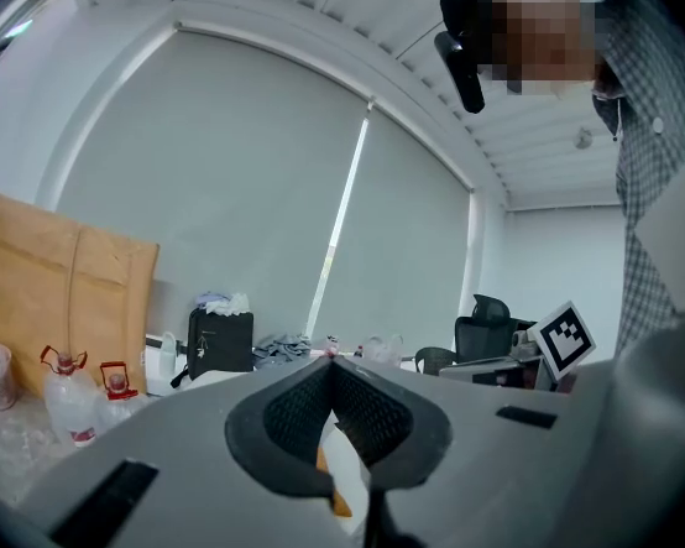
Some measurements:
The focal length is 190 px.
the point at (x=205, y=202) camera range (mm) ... 796
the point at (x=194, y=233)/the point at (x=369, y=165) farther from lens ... point at (x=369, y=165)
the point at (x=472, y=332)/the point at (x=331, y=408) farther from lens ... point at (x=472, y=332)
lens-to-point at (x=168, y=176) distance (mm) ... 663
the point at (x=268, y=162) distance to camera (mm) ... 948
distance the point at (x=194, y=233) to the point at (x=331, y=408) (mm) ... 1060
